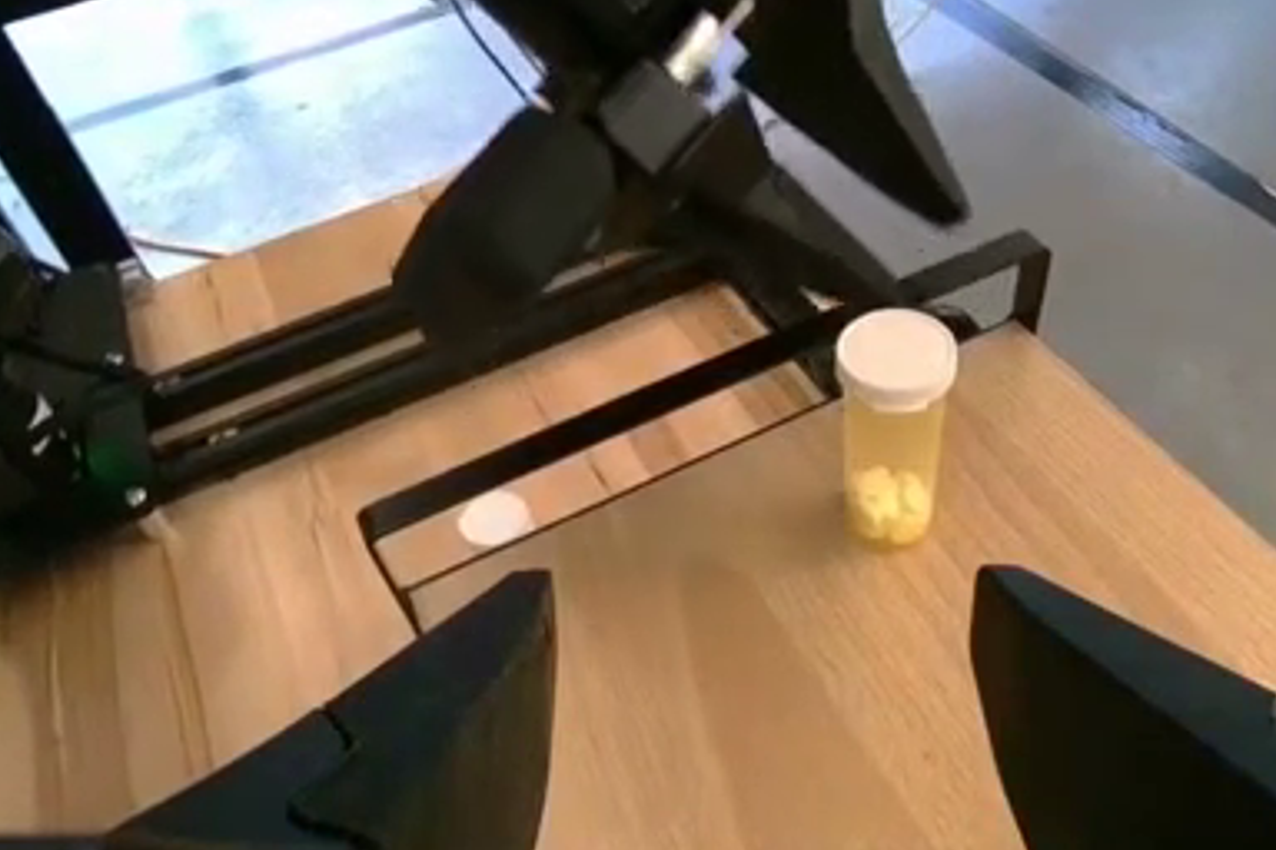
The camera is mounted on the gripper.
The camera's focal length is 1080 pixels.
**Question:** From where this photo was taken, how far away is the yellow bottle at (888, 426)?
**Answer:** 9.7 inches

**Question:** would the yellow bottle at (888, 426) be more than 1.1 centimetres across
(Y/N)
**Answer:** Y

